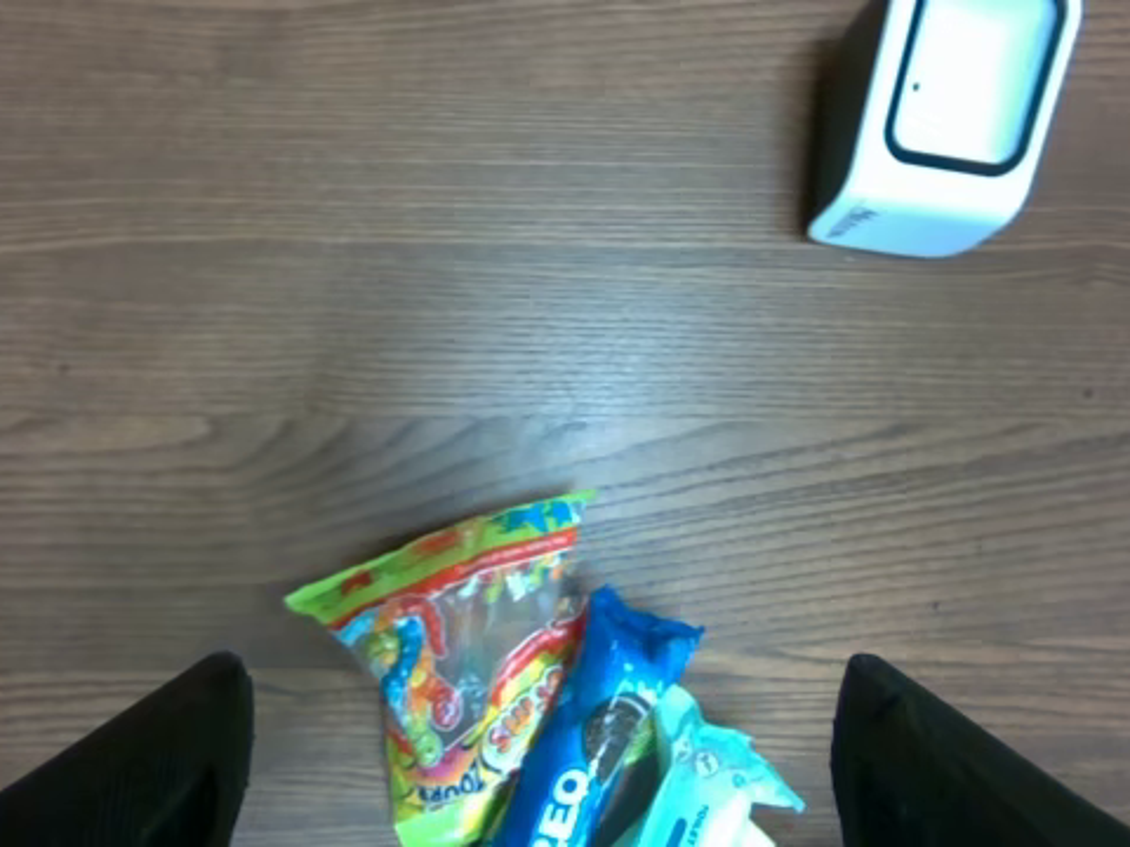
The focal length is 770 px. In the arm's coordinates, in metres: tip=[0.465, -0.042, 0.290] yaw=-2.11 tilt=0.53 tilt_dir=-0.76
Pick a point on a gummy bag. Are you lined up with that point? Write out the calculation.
Gummy bag: pixel (453, 612)
Going straight down, the gripper lands at: (457, 535)
Offset right in the picture ≈ -0.002 m
Offset up in the picture ≈ -0.032 m
Picture right, in the arm's axes = (cos(yaw), sin(yaw)) = (cos(-2.11), sin(-2.11)) = (-0.513, -0.858)
Picture up, in the arm's axes = (-sin(yaw), cos(yaw)) = (0.858, -0.513)
Move = offset right × picture right + offset up × picture up = -0.002 × (-0.513, -0.858) + (-0.032) × (0.858, -0.513) = (-0.026, 0.018) m
New position = tip + move = (0.465, -0.042) + (-0.026, 0.018) = (0.439, -0.024) m
Length of the move = √((-0.026)² + 0.018²) = 0.032 m
Lined up (within 0.02 m)? 0.032 ≥ 0.02, so no
